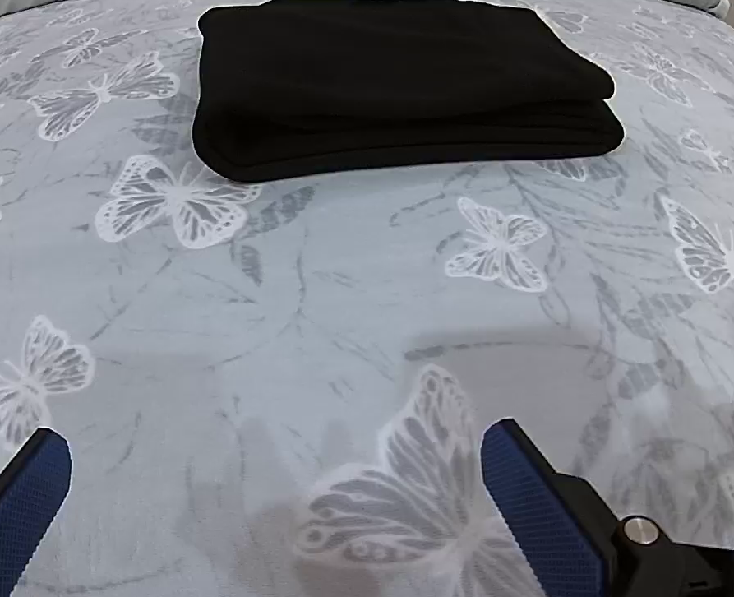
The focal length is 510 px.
Looking through the camera, pixel 629,400 is about 21.9 centimeters away.
The distance between the camera and pixel 697,308 comes out to 25.7 centimeters.
When pixel 128,533 and pixel 442,315 are compared by distance to the camera, the closer is pixel 128,533.
Out of pixel 485,138 and pixel 270,443, closest to the camera is pixel 270,443.
From where the picture was taken, pixel 505,7 is about 41.4 centimeters away.
The actual distance between pixel 697,308 and pixel 485,138 is close to 17.7 centimeters.
